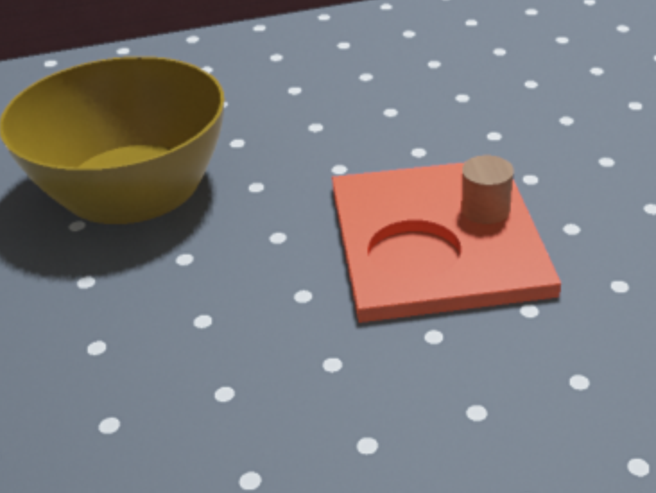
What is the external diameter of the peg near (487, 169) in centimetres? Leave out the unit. 3
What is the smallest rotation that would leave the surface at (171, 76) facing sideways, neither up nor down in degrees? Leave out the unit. 14
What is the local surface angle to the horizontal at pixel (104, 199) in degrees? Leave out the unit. 66
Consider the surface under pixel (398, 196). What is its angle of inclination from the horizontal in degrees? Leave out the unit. 0
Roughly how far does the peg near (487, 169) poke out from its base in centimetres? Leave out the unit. 3
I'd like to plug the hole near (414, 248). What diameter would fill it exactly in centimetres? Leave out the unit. 5
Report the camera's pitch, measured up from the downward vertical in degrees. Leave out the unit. 51
